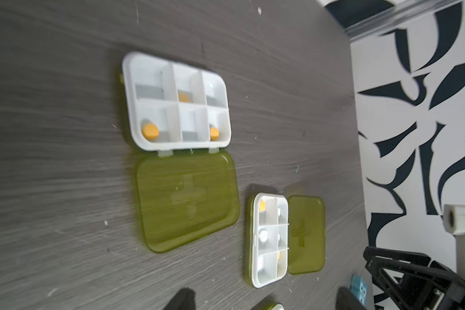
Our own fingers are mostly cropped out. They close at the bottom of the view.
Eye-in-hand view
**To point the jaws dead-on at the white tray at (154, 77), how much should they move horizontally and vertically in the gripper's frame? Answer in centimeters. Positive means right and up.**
(-7.9, 6.8)

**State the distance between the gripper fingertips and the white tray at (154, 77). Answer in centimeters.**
16.5

